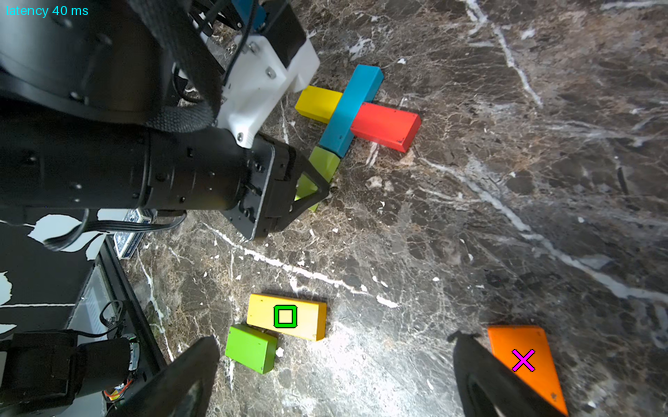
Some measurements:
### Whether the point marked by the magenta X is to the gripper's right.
Yes.

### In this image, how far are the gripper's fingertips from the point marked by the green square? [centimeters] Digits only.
14.7

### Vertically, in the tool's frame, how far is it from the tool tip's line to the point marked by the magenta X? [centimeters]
down: 4.7

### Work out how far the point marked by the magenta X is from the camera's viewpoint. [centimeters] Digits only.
13.9

